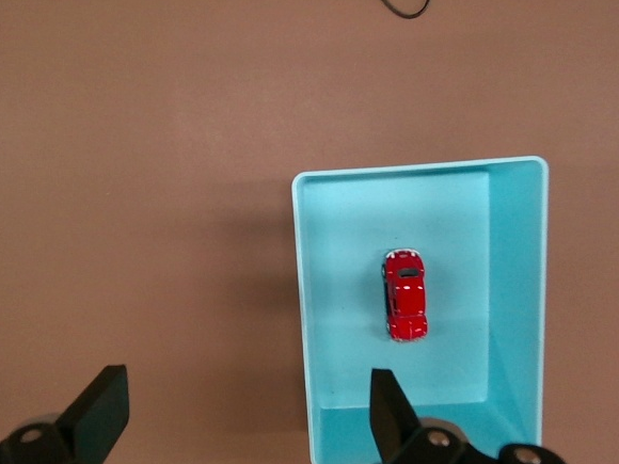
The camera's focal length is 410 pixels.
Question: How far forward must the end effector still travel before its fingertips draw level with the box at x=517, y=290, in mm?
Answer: 271

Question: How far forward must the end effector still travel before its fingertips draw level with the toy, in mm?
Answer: 299

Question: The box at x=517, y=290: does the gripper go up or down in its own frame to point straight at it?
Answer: down

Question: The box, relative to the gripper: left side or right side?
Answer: right

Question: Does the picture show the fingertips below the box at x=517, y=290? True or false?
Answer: True.

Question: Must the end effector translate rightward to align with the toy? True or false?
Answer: True.

